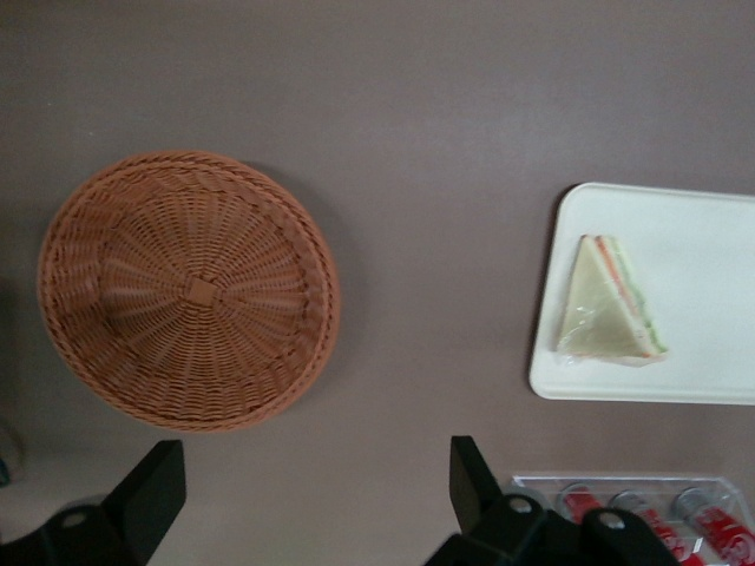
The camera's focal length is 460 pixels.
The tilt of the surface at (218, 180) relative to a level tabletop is 60 degrees.
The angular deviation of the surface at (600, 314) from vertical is 1 degree.
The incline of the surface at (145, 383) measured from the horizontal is 54 degrees.
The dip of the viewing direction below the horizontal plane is 75 degrees.
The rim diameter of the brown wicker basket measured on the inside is 277 mm.
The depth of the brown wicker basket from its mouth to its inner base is 43 mm.
